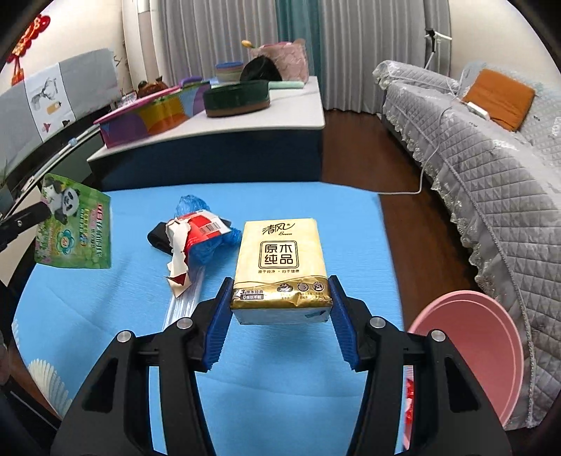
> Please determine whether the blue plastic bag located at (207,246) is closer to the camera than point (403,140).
Yes
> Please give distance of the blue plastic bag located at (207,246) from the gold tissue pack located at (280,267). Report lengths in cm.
12.1 centimetres
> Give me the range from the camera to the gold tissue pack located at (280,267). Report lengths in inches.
4.7 inches
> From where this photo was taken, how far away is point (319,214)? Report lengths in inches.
11.6 inches
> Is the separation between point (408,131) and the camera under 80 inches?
Yes
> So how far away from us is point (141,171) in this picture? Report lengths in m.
0.380 metres
